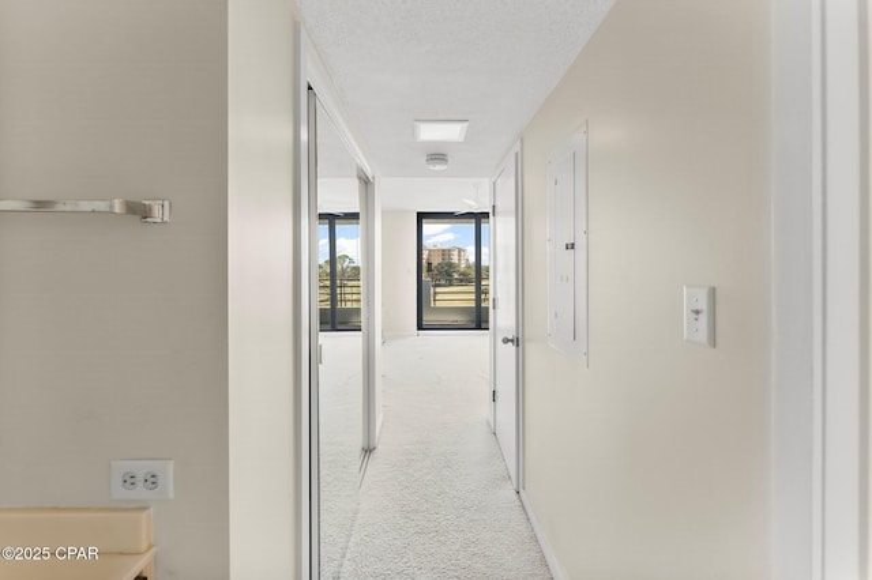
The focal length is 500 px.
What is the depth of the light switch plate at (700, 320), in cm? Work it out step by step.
Edges: (699, 286), (699, 344)
Physical span ≈ 12.3 cm
Span in the image = 344 − 286 = 58 px
Distance = focal length × physical span / span in the image = 500 × 12.3 / 58 = 106.0 cm
